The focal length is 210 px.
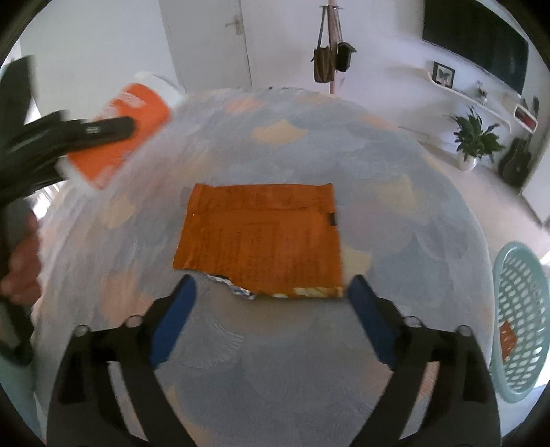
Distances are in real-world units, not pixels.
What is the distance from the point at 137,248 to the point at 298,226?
0.13m

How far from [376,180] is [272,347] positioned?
0.15 meters

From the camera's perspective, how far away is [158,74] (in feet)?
4.47

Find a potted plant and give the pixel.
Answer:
(474, 138)

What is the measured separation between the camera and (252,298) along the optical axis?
0.389 ft

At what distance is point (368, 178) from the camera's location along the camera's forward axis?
0.17m

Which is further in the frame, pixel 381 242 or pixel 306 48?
pixel 306 48

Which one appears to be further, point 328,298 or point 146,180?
point 146,180

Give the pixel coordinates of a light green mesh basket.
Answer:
[522, 320]

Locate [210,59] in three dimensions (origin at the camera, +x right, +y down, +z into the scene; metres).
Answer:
(-0.571, -1.457, 1.394)

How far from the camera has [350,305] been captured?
0.364 ft

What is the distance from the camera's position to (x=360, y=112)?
23.8 cm

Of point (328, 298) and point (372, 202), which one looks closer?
point (328, 298)

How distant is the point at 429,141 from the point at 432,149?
9.9 cm

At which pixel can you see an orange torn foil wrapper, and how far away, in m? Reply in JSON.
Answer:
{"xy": [261, 241], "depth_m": 0.139}

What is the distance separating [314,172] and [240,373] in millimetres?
159

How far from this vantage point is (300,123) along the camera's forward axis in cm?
22.4

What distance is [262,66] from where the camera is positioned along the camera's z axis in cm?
136.8

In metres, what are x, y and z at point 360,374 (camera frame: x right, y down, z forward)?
(0.047, 0.083, 0.087)

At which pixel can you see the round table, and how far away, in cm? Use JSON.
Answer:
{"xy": [378, 172], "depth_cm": 17.2}

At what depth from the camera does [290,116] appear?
23.5 cm
